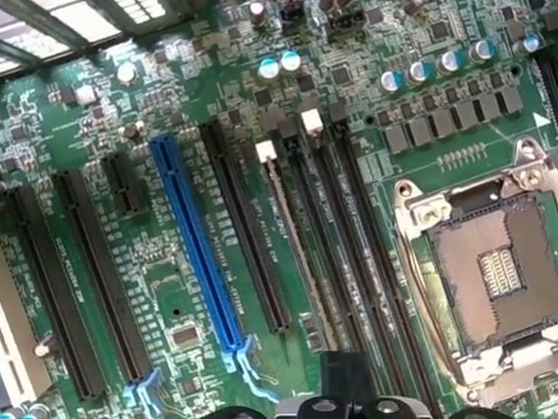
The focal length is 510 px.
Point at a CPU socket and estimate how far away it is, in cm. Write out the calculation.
Position in the image: (510, 274)
Edges: (471, 183), (537, 378)
Size in the image = √((537 - 471)² + (378 - 183)²) = 206 px
Physical size ≈ 8.6 cm
Distance = focal length · physical size / size in the image = 510 · 8.6 / 206 = 21.3 cm
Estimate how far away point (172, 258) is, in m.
0.21
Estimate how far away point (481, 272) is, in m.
0.22
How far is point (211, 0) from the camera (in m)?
0.21
